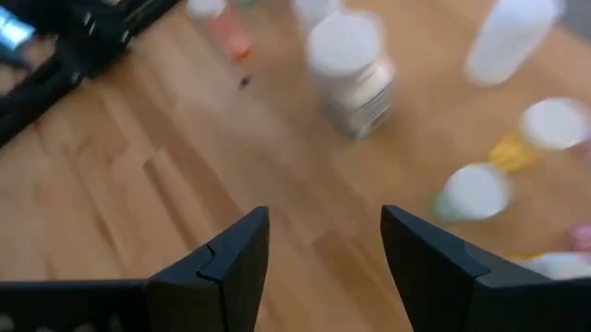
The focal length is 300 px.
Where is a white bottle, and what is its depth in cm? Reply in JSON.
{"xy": [520, 22], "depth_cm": 16.4}
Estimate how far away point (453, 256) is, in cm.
6.7
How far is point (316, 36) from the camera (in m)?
0.162
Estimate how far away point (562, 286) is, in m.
0.041
